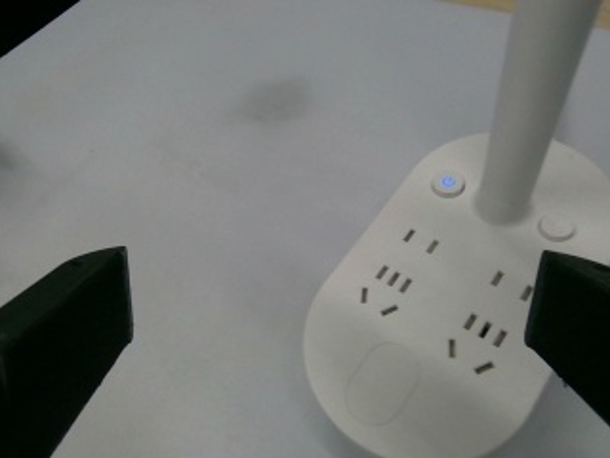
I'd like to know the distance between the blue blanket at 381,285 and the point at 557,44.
Not in view.
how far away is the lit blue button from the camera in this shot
21.5 cm.
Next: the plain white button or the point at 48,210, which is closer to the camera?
The plain white button.
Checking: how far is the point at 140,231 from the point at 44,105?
24.2 cm.
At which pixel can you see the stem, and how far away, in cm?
536,105, 14.0 cm
